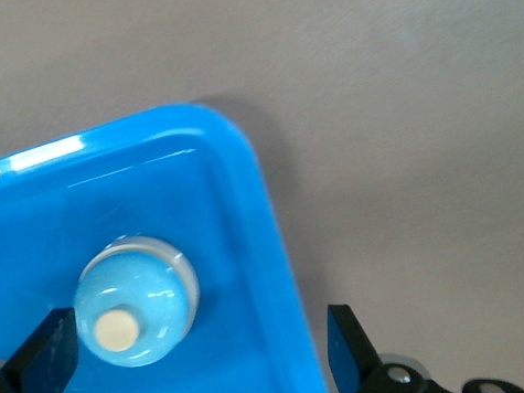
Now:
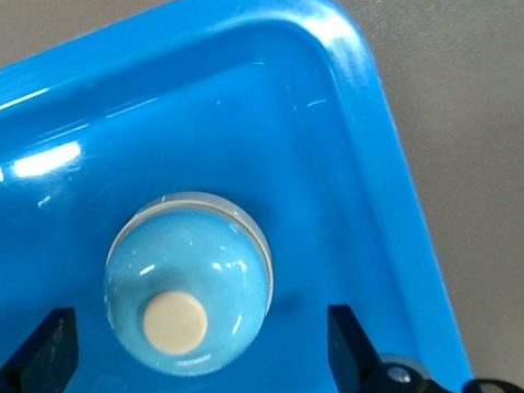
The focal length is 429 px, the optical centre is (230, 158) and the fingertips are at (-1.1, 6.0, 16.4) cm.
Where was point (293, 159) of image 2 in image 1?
[212, 215]
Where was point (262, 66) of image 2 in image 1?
[190, 154]
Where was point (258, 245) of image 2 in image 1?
[183, 274]
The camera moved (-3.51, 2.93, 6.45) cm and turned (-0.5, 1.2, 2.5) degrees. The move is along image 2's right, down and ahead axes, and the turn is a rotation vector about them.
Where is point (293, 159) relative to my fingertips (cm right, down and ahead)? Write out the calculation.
In image 1: (212, 215)
Lens distortion: small
Corrected for the turn = (212, 215) rotated by (0.5, -1.2, -2.5) degrees = (205, 212)
Disparity in x = 205 - 293 = -88 px
Pixels from centre = 205 - 230 = -25 px
Depth = (focal length · move right - pixels from centre · move ahead) / disparity = (429 · (-3.51) - (-25) · 6.45) / (-88) = (-1505.79 - (-161.25)) / (-88) = -1344.54 / (-88) = 15.3 cm
Right of the camera = (x - centre x) · depth / focal length = (293 - 230) · 15.3 / 429 = 2.2 cm
Down from the camera = (y - centre y) · depth / focal length = (159 - 158) · 15.3 / 429 = 0.0 cm
From the fingertips = (right, down, depth) - fingertips = (2.2, 0.0, 15.3) - (-1.1, 6.0, 16.4) = (3.3, -6.0, -1.1) cm
Between the fingers? no
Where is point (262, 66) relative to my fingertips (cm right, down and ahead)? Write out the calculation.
In image 1: (190, 154)
Lens distortion: small
Corrected for the turn = (190, 154) rotated by (0.5, -1.2, -2.5) degrees = (181, 152)
Disparity in y = 152 - 66 = 86 px
Pixels from centre = 152 - 158 = -6 px
Depth = (focal length · move down - pixels from centre · move ahead) / disparity = (429 · 2.93 - (-6) · 6.45) / 86 = (1256.97 - (-38.7)) / 86 = 1295.67 / 86 = 15.1 cm
Right of the camera = (x - centre x) · depth / focal length = (262 - 230) · 15.1 / 429 = 1.1 cm
Down from the camera = (y - centre y) · depth / focal length = (66 - 158) · 15.1 / 429 = -3.2 cm
From the fingertips = (right, down, depth) - fingertips = (1.1, -3.2, 15.1) - (-1.1, 6.0, 16.4) = (2.2, -9.2, -1.3) cm
Between the fingers? no
